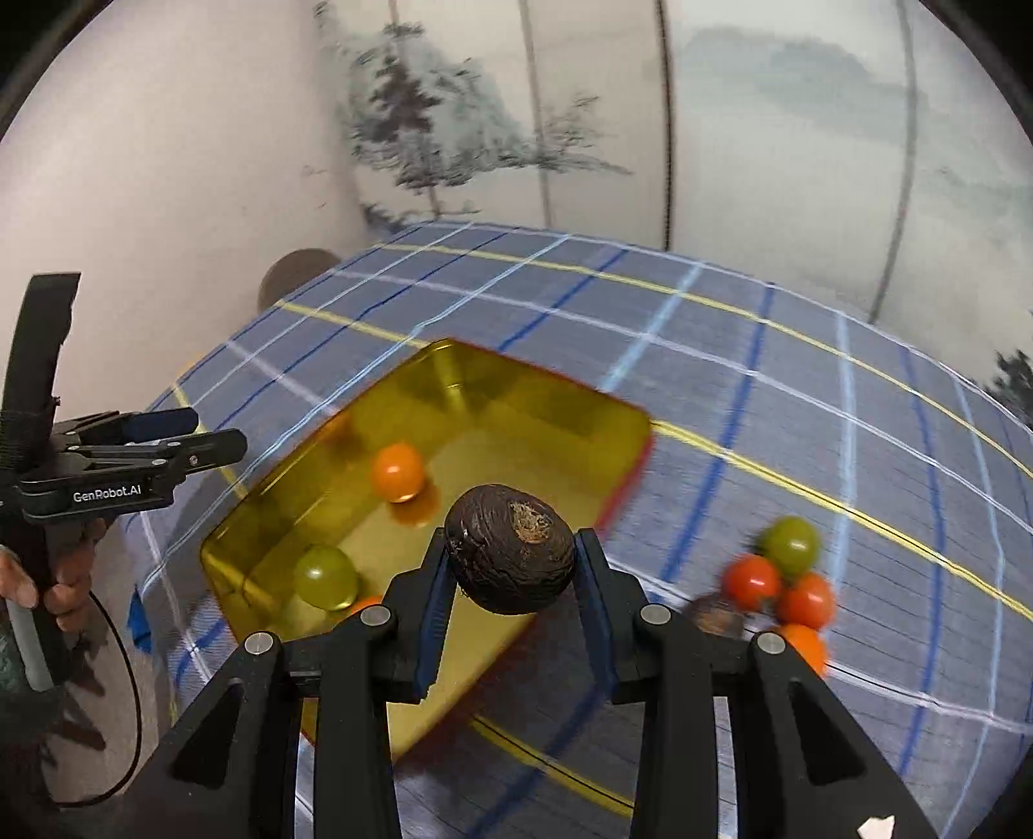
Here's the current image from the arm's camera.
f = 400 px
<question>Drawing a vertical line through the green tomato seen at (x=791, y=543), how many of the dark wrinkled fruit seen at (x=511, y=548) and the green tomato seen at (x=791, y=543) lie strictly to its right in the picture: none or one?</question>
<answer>none</answer>
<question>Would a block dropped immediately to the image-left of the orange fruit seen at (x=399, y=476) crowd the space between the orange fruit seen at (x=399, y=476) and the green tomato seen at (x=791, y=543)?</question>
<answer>no</answer>
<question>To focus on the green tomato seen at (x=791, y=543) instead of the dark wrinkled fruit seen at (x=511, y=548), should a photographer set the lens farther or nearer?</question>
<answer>farther</answer>
